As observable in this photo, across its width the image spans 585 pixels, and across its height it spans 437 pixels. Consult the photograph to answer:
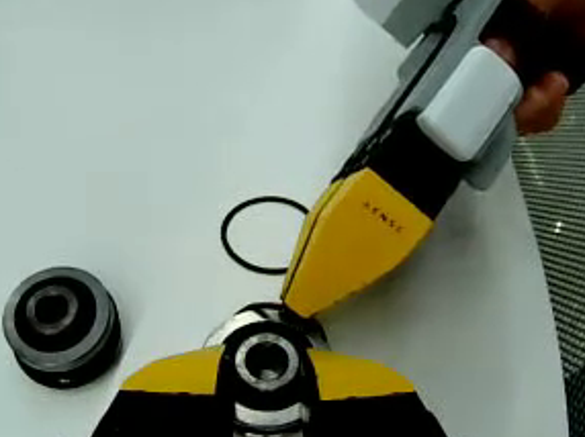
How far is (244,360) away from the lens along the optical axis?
0.426 ft

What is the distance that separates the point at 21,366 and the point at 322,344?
0.347ft

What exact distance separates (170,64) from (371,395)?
27.3 cm

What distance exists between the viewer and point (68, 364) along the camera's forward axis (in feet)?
0.40

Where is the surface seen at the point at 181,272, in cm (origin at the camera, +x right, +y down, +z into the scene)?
(-4.5, 2.3, 17.2)

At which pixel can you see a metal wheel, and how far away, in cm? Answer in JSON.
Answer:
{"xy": [266, 364], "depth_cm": 13.5}

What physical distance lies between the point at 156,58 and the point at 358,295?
235 mm

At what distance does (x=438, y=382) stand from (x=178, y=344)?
96 mm

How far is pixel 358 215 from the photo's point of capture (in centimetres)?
12.2

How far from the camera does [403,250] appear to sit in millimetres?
123

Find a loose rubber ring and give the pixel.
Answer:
(266, 233)

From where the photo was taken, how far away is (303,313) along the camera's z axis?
0.421ft

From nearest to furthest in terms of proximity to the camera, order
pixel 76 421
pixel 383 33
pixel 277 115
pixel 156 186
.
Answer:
1. pixel 76 421
2. pixel 156 186
3. pixel 277 115
4. pixel 383 33

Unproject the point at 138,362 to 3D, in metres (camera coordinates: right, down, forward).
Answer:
(-0.054, 0.053, 0.143)

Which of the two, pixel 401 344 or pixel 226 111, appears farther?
pixel 226 111

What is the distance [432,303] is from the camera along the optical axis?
17.1cm

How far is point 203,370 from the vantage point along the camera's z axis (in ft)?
0.32

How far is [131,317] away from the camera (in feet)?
0.51

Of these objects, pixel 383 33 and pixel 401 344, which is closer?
pixel 401 344
